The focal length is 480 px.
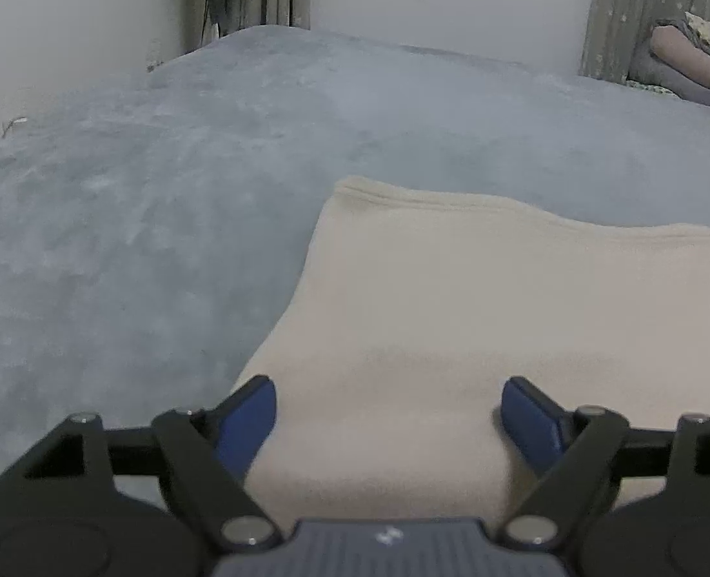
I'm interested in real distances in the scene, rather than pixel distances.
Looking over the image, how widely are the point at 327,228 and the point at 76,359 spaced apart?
147 mm

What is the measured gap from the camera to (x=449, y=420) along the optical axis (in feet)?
0.486

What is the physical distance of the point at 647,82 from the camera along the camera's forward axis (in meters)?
1.698

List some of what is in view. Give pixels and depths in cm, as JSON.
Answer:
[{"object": "grey bed", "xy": [120, 231], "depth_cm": 26.3}]

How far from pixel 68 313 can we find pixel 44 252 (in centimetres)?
6.7

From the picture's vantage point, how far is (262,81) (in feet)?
2.129

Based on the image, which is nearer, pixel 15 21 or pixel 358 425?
pixel 358 425

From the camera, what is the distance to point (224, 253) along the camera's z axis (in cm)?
25.3

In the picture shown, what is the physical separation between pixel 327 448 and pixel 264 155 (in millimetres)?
295

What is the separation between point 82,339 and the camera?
0.185 meters

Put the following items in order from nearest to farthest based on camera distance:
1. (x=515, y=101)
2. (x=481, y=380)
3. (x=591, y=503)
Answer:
(x=591, y=503) < (x=481, y=380) < (x=515, y=101)

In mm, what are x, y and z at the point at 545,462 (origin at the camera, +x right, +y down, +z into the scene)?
(46, 43, 106)

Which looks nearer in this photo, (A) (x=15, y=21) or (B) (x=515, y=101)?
(B) (x=515, y=101)

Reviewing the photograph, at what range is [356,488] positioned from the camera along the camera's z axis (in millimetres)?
124

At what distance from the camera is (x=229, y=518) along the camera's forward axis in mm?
64

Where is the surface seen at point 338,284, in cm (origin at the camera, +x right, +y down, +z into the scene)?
(-0.7, -0.2, 21.8)

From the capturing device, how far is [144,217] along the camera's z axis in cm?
27.9

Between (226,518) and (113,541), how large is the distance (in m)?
0.018
